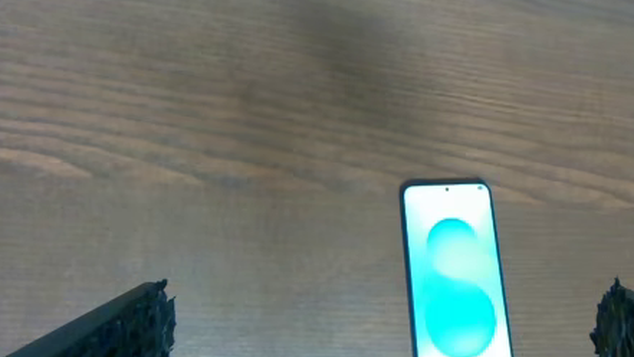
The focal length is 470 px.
How much further along its pointing direction must the tool tip go to reach the level of the phone?
Answer:
About 192 mm.
I need to center on the phone. Shift left or right?
Answer:
Right.
